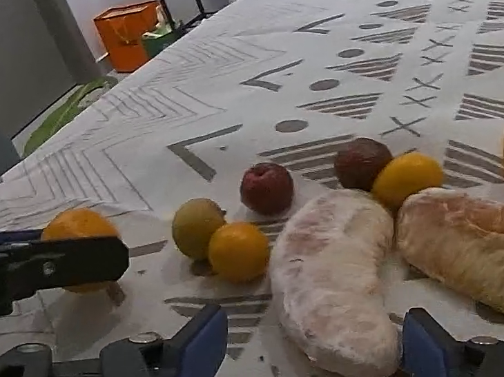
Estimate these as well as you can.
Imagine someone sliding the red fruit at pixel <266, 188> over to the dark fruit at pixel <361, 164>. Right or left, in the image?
right
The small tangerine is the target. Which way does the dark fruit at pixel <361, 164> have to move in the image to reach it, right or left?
left
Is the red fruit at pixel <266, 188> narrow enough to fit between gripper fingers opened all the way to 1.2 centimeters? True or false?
false
